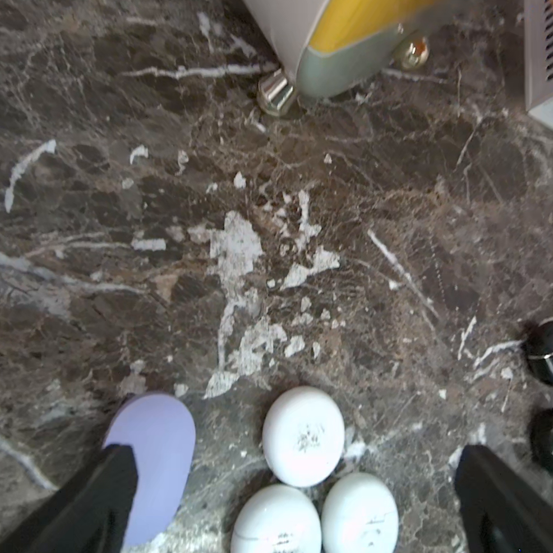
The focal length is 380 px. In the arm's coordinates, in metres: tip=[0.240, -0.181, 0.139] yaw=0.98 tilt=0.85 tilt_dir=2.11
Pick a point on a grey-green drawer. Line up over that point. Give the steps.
Grey-green drawer: at (323, 72)
Going straight down, the gripper lands at: (194, 410)
Error right in the image ~ 0.037 m
Error up in the image ~ 0.155 m
Image right, in the arm's axes = (cos(yaw), sin(yaw)) = (cos(0.98), sin(0.98)) = (0.557, 0.830)
Image up, in the arm's axes = (-sin(yaw), cos(yaw)) = (-0.830, 0.557)
Move = error right * image right + error up * image up = 0.037 * (0.557, 0.830) + 0.155 * (-0.830, 0.557) = (-0.108, 0.117) m
Goal = tip + move = (0.240, -0.181) + (-0.108, 0.117) = (0.132, -0.064) m
Length of the move = sqrt((-0.108)**2 + 0.117**2) = 0.159 m
Lined up before the move (within 0.02 m)? 0.159 >= 0.02, so no
